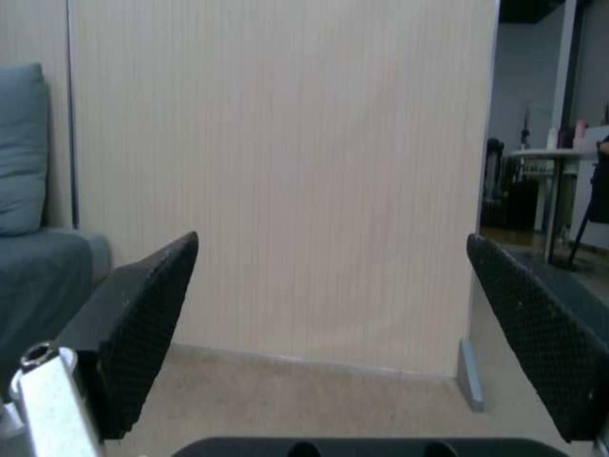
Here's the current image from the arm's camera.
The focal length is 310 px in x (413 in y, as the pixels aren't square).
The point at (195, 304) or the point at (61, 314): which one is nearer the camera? the point at (61, 314)
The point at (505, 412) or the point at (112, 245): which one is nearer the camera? the point at (505, 412)
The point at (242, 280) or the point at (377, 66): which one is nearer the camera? the point at (377, 66)
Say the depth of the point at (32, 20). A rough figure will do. 978 mm
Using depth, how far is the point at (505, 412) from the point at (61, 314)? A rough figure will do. 1263 mm
